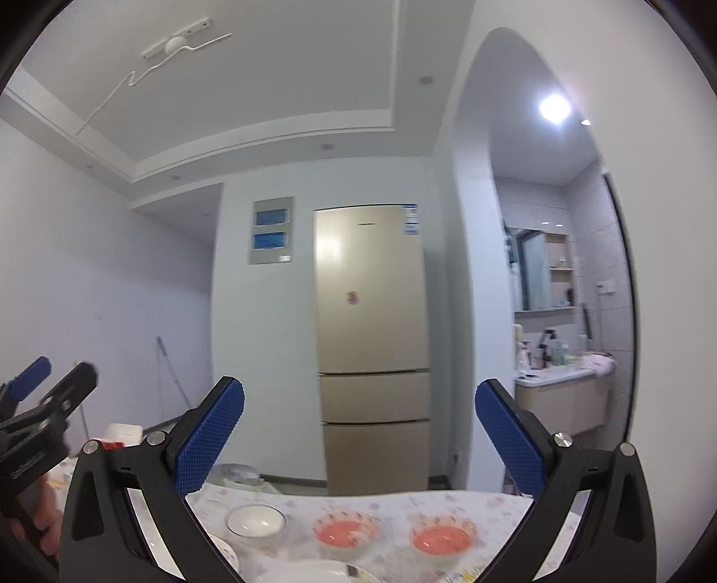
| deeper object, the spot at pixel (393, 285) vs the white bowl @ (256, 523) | the spot at pixel (393, 285) |
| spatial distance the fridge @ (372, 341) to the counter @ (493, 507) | 0.90 meters |
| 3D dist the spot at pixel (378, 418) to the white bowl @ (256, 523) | 0.86 meters |
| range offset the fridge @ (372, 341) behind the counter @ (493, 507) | 0.82 meters |
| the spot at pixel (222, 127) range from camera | 1.62 meters |
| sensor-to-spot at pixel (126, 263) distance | 2.06 meters |
